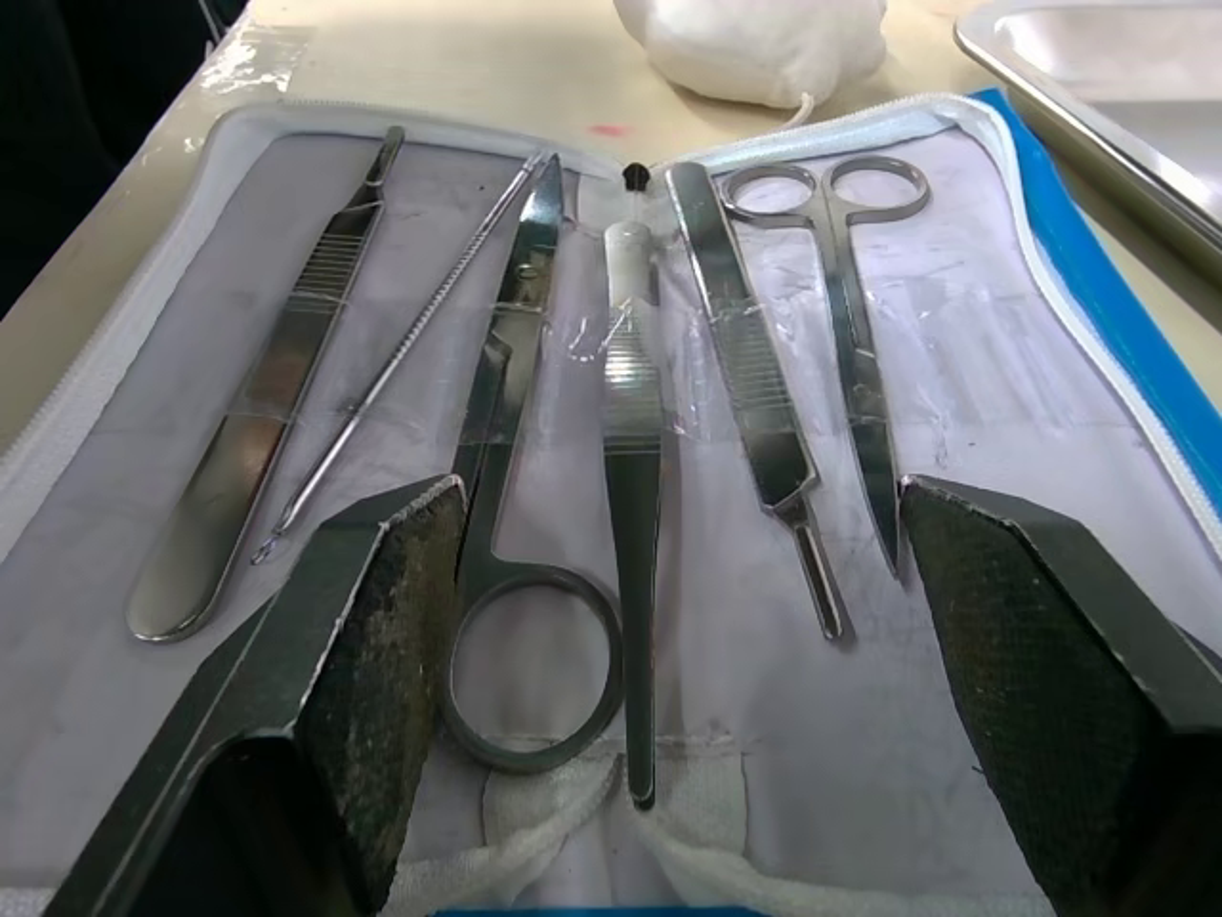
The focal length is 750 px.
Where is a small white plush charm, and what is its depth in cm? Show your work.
Location: (766, 52)
Edge pixels: (648, 54), (884, 54)
Apparent size = 884 - 648 = 236 px
Actual size: about 6.7 cm
Distance = focal length * actual size / apparent size = 750 * 6.7 / 236 = 21.3 cm
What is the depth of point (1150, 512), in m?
0.103
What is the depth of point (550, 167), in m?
0.164
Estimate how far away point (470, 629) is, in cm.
9.4
